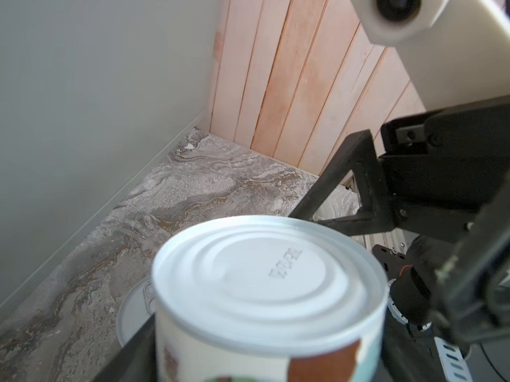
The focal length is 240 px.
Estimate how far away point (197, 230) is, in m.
0.094
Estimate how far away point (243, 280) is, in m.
0.072
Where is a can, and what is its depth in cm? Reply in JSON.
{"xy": [269, 279], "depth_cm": 7.3}
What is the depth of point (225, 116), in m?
0.626
